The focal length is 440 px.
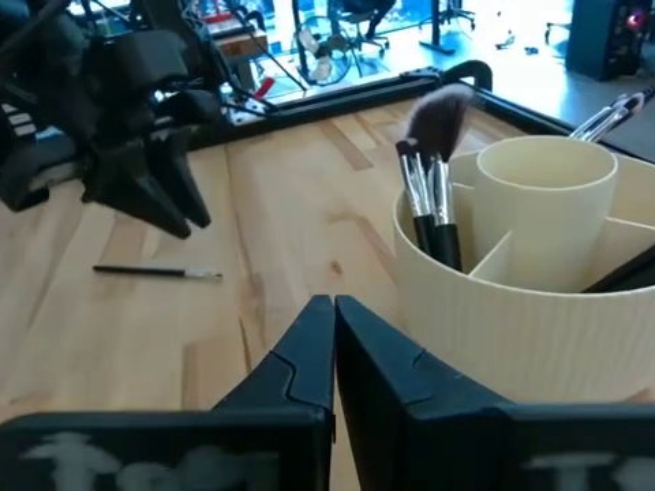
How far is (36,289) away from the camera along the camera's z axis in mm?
398

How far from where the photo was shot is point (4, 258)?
45.7 centimetres

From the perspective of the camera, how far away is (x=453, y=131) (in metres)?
0.257

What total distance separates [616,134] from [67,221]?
8.627ft

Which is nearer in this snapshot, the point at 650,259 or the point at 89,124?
the point at 650,259

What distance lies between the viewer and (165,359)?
306 mm

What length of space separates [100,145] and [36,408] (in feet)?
0.593

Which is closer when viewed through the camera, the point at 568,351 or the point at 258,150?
the point at 568,351

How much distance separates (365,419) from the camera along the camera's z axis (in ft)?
0.262

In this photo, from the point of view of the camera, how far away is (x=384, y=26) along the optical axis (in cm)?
447.2

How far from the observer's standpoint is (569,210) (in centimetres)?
22.2

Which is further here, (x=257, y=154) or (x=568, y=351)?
(x=257, y=154)

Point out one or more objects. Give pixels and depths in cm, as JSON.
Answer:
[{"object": "cream round holder", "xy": [546, 295], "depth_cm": 18.9}]

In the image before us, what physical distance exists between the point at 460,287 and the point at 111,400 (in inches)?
9.08

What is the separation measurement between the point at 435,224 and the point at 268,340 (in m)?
0.140

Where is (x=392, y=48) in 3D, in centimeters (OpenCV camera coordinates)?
(63.0, -194.0, 438.2)

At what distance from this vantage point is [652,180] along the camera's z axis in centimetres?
25.6

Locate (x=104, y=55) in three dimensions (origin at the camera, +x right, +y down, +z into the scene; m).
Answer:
(-0.147, -0.126, 0.281)
